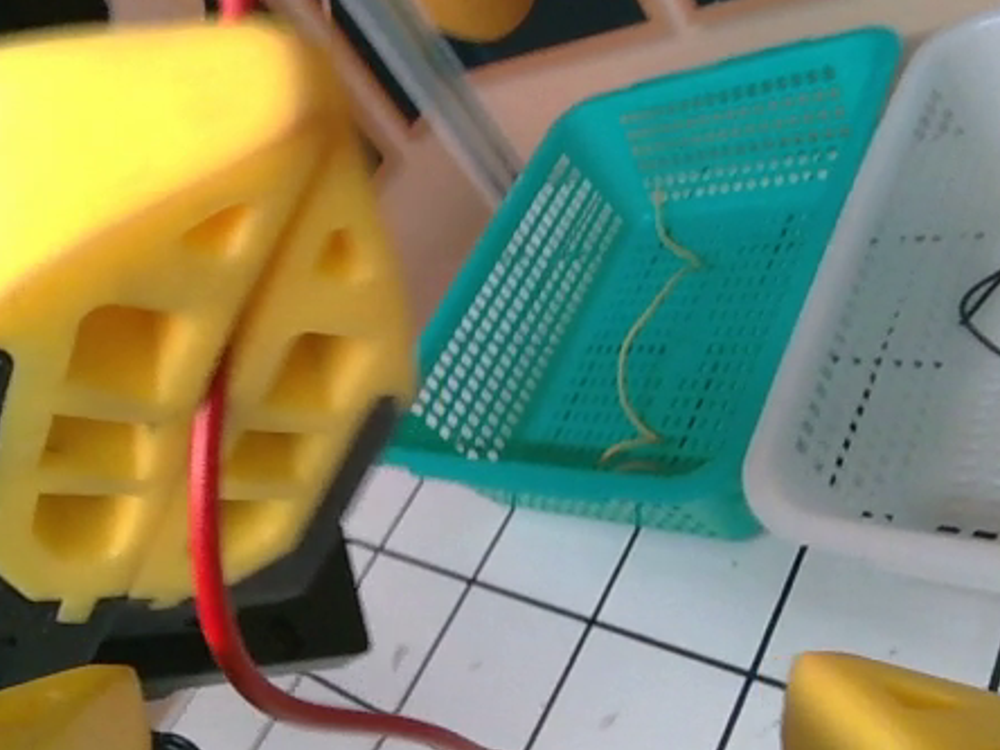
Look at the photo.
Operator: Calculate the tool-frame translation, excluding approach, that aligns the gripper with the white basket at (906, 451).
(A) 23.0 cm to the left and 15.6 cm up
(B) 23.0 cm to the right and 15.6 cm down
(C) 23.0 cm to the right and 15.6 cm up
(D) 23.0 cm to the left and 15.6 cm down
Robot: B
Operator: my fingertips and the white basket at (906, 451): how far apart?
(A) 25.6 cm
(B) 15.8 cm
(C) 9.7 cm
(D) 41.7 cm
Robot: D
